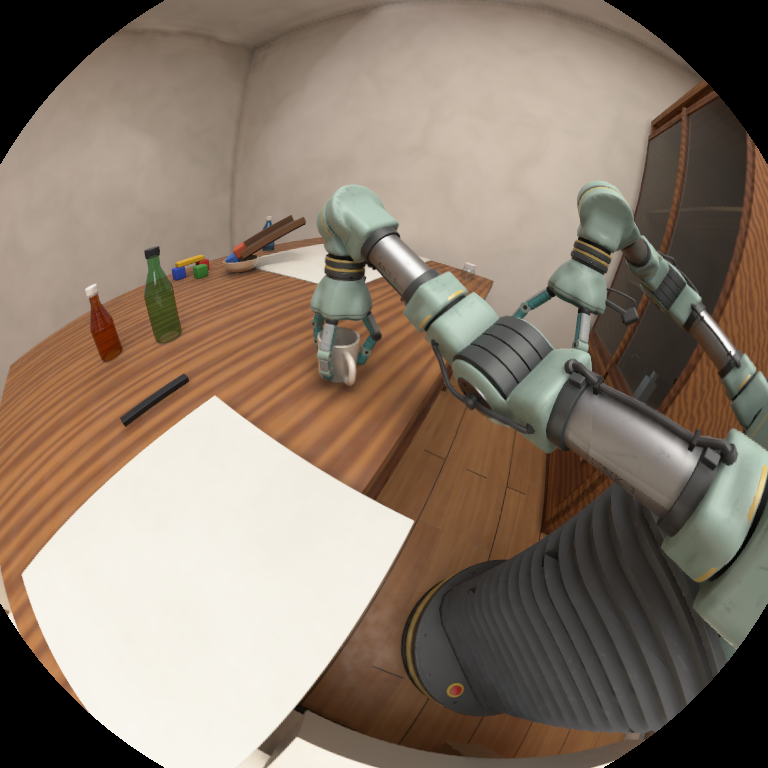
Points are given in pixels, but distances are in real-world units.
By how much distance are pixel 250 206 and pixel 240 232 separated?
33.8 centimetres

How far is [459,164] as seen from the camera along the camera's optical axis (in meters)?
1.19

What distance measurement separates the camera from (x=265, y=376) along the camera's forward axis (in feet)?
1.44

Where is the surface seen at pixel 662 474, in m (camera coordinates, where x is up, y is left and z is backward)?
(-0.054, -0.165, -0.088)

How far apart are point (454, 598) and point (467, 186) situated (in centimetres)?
192.2

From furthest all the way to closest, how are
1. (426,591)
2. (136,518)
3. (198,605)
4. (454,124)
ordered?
(454,124) → (426,591) → (136,518) → (198,605)

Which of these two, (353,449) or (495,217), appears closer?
(353,449)

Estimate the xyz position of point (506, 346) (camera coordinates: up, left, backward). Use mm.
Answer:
(34, -111, -222)

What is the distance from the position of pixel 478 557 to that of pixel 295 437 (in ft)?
3.25

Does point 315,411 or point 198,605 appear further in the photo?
point 315,411

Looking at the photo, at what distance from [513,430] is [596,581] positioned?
1.47 m

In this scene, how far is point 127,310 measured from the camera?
22.60 inches

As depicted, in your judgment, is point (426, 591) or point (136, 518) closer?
point (136, 518)

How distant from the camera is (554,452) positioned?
126.7 cm

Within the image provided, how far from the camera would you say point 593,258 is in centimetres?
24.3

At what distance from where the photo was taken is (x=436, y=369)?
533 mm

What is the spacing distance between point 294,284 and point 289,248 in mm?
673

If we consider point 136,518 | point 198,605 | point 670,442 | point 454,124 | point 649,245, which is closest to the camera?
point 670,442

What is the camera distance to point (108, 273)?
1.24m

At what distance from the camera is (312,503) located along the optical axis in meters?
0.26

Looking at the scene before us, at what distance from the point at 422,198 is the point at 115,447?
1.86 meters

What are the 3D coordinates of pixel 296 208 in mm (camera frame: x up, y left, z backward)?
(1482, 739, -1829)

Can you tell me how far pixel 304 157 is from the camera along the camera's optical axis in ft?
5.03
